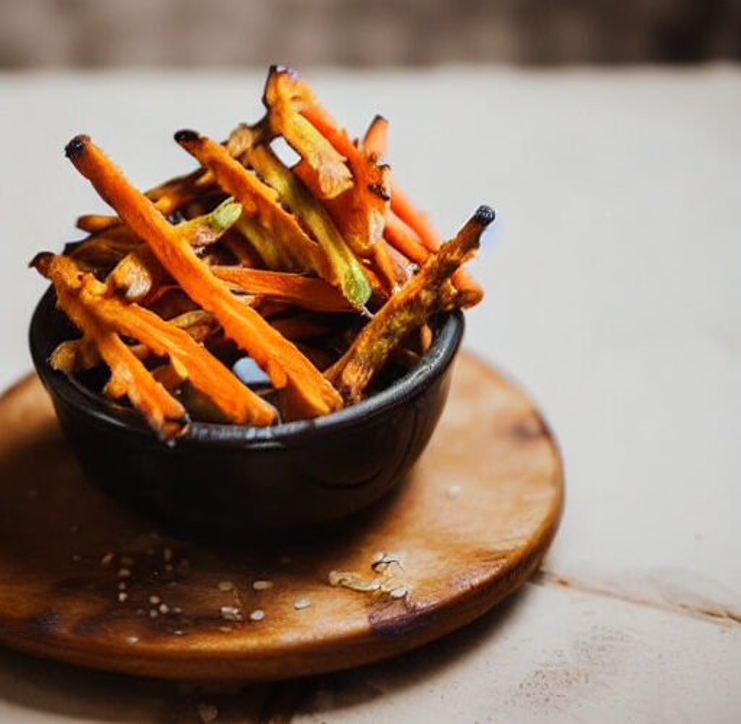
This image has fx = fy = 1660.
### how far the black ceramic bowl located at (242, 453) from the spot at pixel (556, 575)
124 millimetres

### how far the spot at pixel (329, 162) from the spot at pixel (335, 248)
25 millimetres

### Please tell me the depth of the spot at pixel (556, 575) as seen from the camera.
532 millimetres

